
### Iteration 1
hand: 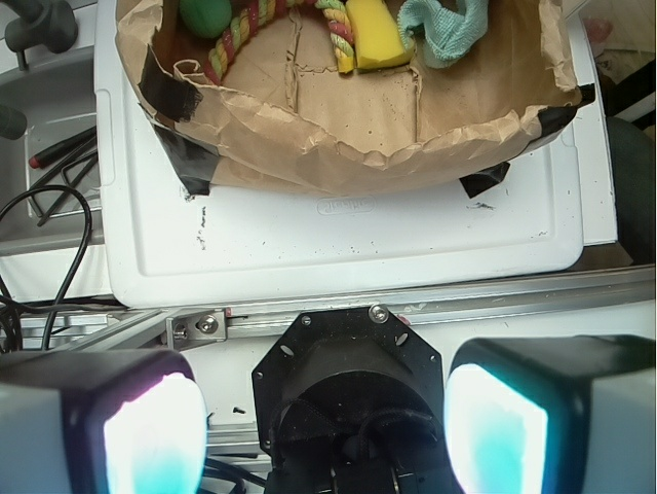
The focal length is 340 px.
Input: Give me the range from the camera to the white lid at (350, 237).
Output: 12.0 inches
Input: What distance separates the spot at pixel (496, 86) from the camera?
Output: 10.5 inches
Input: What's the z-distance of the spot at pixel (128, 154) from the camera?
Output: 12.5 inches

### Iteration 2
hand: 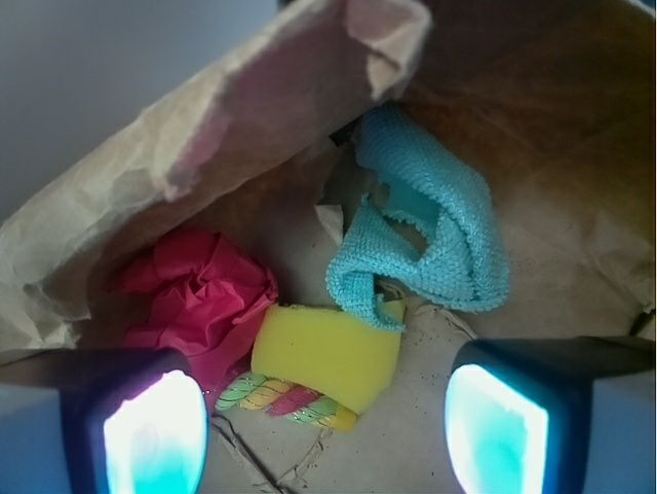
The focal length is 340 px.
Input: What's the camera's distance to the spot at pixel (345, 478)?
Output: 5.8 inches
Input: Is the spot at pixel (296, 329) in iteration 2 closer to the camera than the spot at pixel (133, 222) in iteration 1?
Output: Yes
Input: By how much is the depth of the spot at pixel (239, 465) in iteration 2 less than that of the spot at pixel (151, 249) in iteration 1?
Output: 6.4 inches
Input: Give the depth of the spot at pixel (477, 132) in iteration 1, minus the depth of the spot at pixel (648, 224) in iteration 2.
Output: 1.7 inches
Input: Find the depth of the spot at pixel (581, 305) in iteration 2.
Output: 5.3 inches
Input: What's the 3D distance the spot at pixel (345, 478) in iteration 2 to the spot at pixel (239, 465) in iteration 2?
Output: 1.9 inches
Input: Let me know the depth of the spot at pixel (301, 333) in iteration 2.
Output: 5.2 inches
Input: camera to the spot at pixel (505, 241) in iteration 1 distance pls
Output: 11.7 inches
